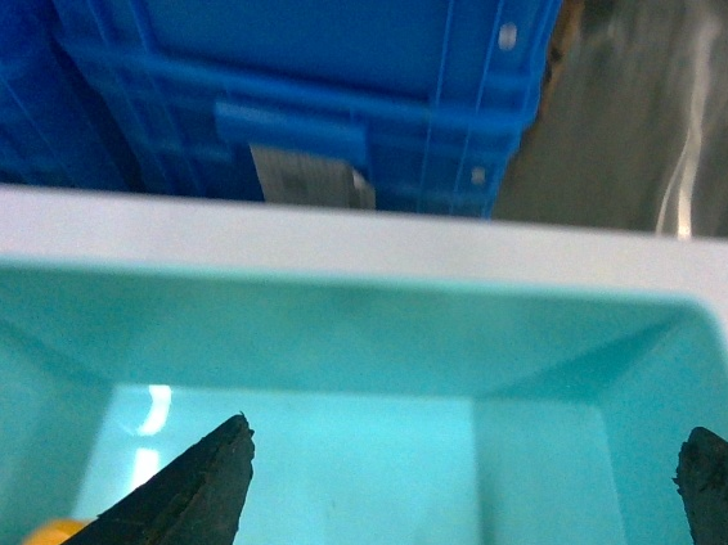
<question>how far away is the blue box near x=484, y=433 from the camera in this shot</question>
<answer>Roughly 27.9cm</answer>
<question>Measure the sideways offset of the blue box near x=484, y=433 from the jaws.</question>
<answer>Right: 2.3cm</answer>
<question>Give the lateral move that would center the gripper on the blue crate near x=189, y=116.</question>
<answer>Left: 17.5cm</answer>
<question>Wrist camera view: which way, up or down, to aim the gripper at the blue crate near x=189, y=116?</question>
<answer>Up</answer>
<question>What's the approach distance from the fingertips to the blue crate near x=189, y=116?</question>
<answer>Roughly 30.2cm</answer>
